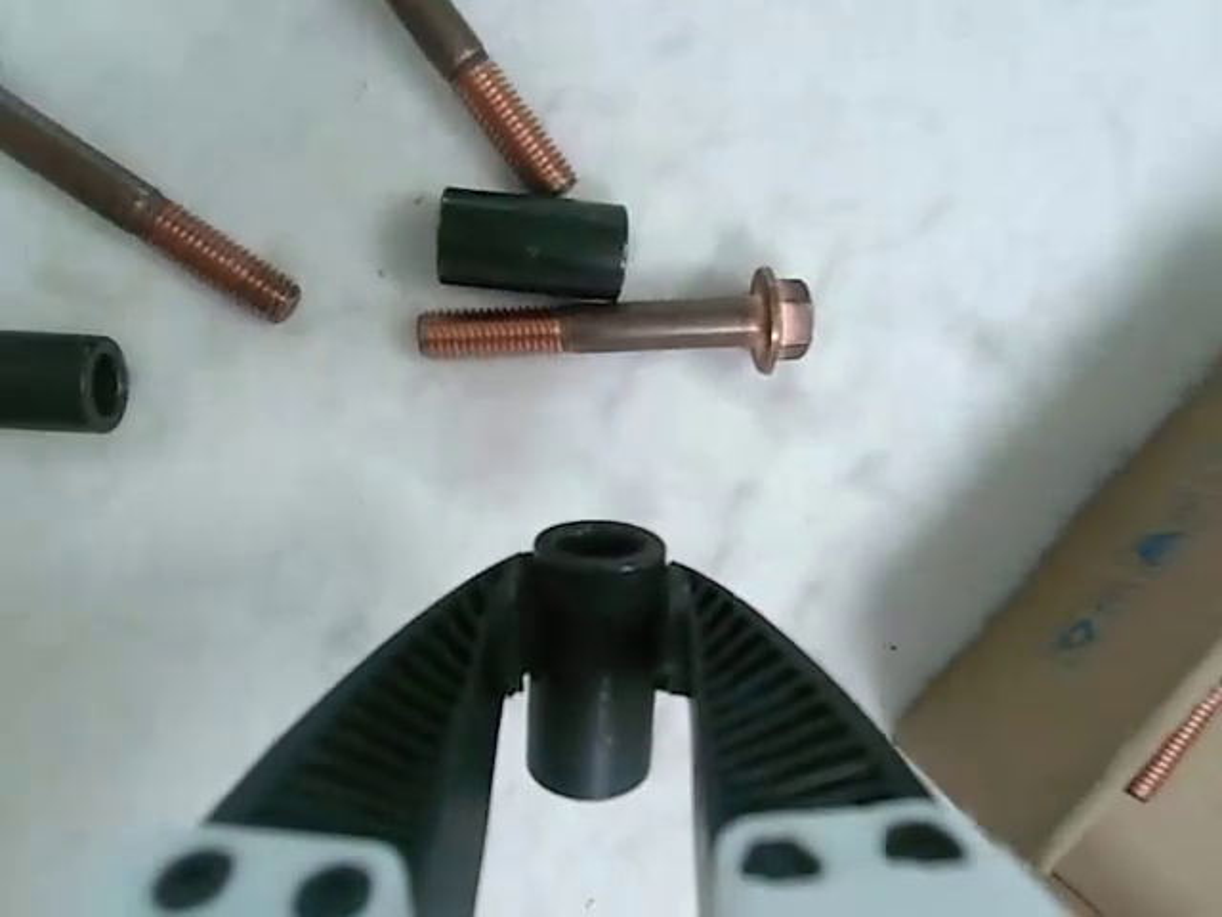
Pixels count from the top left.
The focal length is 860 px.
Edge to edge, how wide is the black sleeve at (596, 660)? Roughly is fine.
0.02 m
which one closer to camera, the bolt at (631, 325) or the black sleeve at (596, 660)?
the black sleeve
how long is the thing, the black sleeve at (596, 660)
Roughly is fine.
0.04 m
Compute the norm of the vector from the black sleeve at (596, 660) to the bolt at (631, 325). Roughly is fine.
0.06 m
